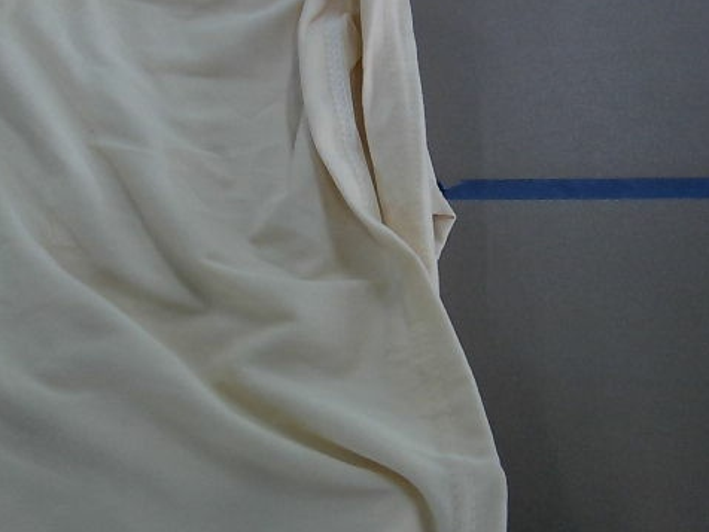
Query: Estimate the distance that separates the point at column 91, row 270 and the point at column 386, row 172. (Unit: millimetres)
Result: 136
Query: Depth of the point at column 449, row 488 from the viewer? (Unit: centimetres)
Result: 24.6
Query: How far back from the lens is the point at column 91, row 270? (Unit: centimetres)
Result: 30.1
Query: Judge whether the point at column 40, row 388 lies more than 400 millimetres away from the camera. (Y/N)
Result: N
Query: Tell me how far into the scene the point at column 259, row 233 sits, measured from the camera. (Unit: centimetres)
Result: 30.4
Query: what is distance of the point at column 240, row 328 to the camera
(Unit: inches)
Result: 11.3
